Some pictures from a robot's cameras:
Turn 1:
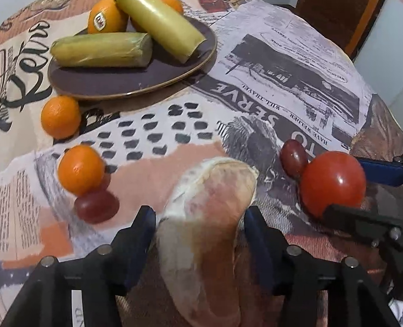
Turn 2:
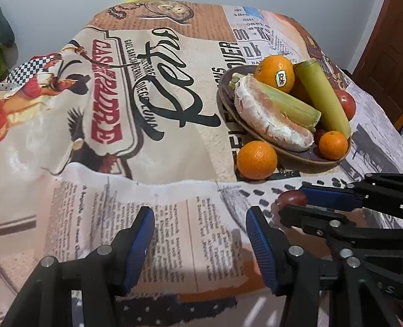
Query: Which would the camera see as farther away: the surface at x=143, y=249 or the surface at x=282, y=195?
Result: The surface at x=282, y=195 sits farther back.
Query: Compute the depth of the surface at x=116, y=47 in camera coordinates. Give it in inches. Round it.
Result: 12 inches.
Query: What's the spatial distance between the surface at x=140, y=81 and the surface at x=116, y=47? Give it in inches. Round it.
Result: Roughly 5 inches in a straight line.
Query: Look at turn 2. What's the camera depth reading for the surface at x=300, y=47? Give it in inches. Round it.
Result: I'd estimate 15 inches.
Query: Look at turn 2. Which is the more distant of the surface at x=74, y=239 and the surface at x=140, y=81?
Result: The surface at x=140, y=81 sits farther back.
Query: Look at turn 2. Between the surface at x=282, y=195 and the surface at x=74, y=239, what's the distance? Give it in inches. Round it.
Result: Around 6 inches.
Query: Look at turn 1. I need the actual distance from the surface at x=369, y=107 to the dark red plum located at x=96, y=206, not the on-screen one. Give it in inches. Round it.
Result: Around 12 inches.
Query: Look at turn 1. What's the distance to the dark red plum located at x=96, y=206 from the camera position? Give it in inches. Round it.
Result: I'd estimate 4 inches.
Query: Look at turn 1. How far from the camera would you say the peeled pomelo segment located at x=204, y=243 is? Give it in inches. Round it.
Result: The peeled pomelo segment located at x=204, y=243 sits about 4 inches away.
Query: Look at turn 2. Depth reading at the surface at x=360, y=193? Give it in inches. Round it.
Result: I'd say 5 inches.
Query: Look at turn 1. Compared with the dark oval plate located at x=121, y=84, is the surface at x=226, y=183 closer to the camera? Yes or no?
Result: Yes
